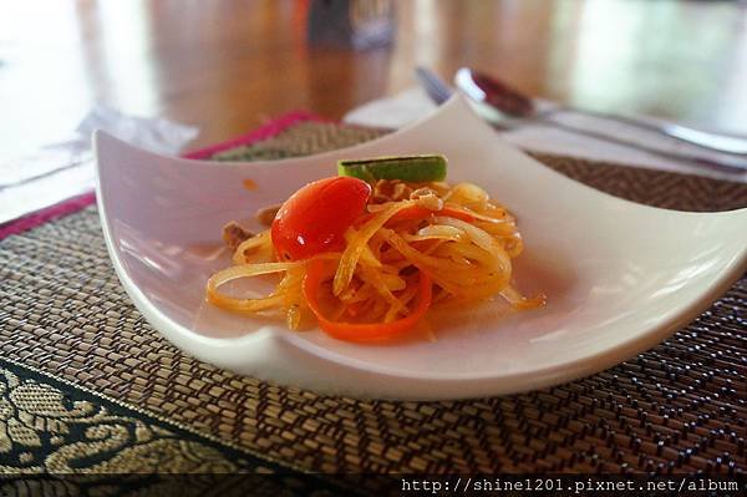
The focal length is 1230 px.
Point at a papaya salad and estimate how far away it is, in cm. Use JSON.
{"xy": [376, 250], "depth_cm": 35.9}
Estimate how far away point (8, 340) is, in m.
0.347
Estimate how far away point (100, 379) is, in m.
0.328
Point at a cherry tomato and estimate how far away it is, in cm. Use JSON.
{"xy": [318, 217], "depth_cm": 35.5}
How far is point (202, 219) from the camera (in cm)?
39.9
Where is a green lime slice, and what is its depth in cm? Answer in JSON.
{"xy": [396, 168], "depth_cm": 39.0}
